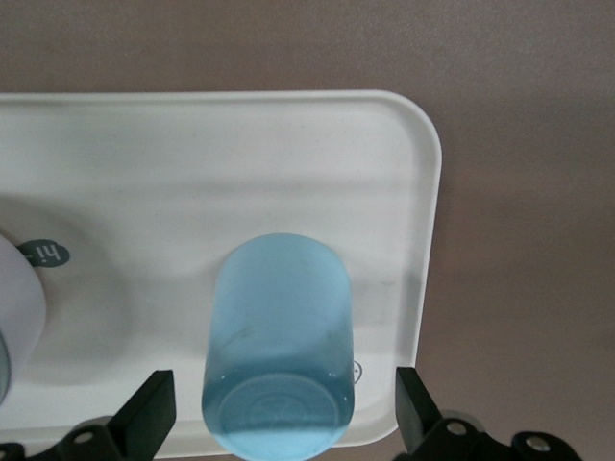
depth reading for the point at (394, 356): 230mm.
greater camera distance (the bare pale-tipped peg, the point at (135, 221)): Bare pale-tipped peg not visible.
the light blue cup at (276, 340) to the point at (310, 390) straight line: 20mm.
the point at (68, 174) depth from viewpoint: 176mm.
